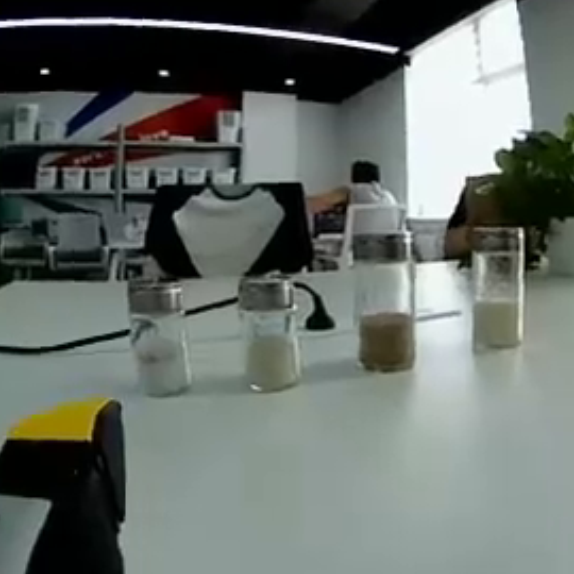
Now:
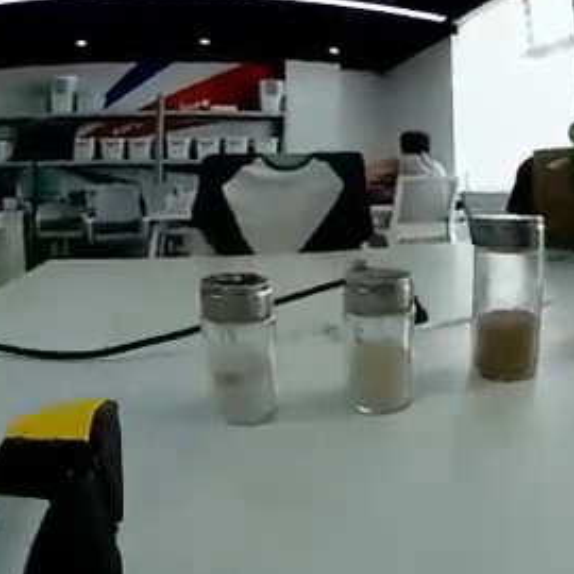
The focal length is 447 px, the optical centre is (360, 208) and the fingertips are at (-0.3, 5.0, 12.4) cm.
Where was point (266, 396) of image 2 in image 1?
[180, 374]
